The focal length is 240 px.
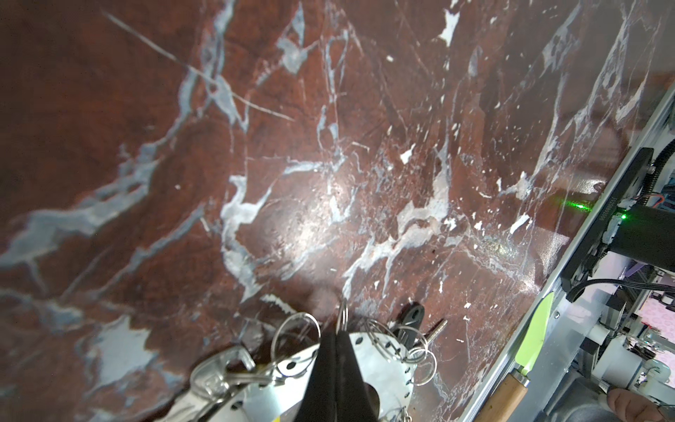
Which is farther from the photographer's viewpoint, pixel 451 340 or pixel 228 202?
pixel 451 340

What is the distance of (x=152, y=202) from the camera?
0.063 metres

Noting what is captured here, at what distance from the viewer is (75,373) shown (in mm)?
66

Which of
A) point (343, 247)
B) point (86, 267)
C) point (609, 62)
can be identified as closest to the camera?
point (86, 267)

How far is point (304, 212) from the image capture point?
0.088 metres

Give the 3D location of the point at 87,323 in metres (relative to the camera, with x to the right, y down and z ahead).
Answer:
(-0.068, 0.029, 0.064)

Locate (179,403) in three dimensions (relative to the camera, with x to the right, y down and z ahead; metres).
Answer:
(-0.056, 0.064, 0.084)

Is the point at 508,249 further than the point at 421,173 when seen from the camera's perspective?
Yes

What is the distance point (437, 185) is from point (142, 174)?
11.9 cm

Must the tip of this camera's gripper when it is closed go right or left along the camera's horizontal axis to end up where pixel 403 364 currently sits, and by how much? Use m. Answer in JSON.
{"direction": "right", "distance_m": 0.040}

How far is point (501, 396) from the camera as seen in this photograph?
287 millimetres

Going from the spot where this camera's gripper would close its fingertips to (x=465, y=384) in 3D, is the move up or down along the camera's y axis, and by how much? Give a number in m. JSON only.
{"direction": "down", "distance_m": 0.115}

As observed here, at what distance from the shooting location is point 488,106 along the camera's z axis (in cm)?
12.5

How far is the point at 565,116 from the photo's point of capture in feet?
0.573

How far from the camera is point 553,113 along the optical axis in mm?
163

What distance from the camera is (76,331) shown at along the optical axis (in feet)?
0.208

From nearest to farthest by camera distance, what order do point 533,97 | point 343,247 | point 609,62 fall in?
point 343,247 → point 533,97 → point 609,62

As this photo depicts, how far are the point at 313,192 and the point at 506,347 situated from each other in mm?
325

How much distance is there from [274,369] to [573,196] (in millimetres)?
308

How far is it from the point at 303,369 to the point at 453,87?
13.6cm

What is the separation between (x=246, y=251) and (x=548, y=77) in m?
0.197

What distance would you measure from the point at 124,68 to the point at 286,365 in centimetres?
10.6

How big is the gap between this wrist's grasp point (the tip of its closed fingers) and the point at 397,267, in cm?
5.1

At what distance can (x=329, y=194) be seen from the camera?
9.1 cm

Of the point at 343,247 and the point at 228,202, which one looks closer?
the point at 228,202

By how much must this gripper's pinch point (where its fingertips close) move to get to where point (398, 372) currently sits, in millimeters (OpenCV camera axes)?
(37, 38, 45)

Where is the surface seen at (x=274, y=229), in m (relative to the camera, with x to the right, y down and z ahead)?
(-0.022, 0.006, 0.084)
